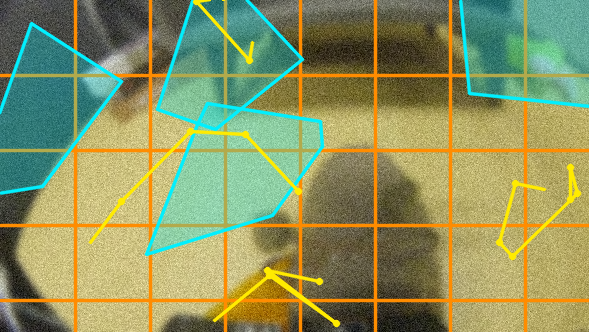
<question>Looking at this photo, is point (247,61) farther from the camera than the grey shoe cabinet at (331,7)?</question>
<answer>yep</answer>
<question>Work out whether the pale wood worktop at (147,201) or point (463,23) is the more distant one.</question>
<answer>pale wood worktop at (147,201)</answer>
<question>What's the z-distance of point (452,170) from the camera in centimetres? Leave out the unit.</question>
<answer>18.3</answer>
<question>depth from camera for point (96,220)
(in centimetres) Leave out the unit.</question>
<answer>22.2</answer>
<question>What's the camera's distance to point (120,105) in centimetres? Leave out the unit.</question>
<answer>34.7</answer>
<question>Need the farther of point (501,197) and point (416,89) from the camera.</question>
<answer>point (416,89)</answer>
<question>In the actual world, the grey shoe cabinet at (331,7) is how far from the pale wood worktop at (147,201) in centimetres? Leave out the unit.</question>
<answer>27.1</answer>
